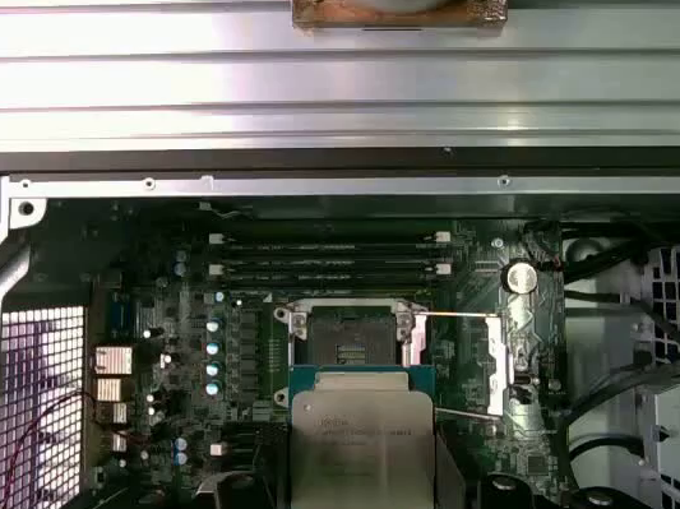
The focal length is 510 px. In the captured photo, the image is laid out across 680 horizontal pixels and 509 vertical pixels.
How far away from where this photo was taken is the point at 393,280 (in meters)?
0.340

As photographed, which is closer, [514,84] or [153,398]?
[153,398]

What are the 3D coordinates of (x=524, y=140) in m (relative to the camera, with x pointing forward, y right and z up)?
(0.365, 0.133, 0.082)

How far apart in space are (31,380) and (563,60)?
0.398 m

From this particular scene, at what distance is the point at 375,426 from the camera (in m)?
0.151

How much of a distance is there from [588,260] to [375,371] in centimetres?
25.1

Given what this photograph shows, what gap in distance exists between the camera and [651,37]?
367 mm

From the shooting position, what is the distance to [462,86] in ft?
1.207

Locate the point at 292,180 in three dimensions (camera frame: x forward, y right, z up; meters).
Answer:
(0.195, -0.018, 0.029)

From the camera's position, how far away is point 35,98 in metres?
0.368

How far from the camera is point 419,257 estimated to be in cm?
33.9

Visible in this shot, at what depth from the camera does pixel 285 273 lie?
0.341 m

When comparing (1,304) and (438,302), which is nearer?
(1,304)

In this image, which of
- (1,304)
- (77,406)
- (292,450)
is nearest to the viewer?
(292,450)

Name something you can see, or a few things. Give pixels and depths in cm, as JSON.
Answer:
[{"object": "cpu cover", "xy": [495, 364], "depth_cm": 29.7}]

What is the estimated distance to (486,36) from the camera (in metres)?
0.370

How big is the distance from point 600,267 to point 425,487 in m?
0.259

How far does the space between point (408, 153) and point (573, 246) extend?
0.218 meters
